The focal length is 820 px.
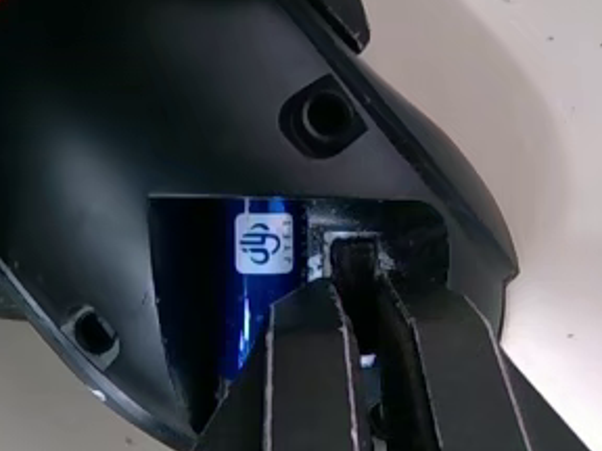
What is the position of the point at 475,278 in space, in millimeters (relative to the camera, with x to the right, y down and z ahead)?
(22, 7, 106)

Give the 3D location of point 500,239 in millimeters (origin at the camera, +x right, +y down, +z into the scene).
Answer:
(26, 2, 109)

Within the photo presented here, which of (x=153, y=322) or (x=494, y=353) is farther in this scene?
(x=153, y=322)

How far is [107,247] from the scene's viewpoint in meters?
0.104

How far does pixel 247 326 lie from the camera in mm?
107

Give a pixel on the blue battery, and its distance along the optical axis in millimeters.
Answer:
(241, 295), 106 millimeters

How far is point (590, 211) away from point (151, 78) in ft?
0.208

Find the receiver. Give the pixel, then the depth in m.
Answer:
(348, 257), 0.103 m

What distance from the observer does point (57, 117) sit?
0.343 ft

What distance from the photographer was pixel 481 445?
0.066 metres

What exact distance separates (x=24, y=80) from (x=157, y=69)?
0.061ft

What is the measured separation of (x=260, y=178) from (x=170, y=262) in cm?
1.6

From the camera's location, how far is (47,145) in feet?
0.345

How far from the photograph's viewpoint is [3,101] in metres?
0.107

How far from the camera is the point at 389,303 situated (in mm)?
95

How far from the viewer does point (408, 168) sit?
0.101 m

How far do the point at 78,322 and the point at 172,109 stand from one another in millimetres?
31

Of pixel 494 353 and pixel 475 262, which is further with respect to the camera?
pixel 475 262
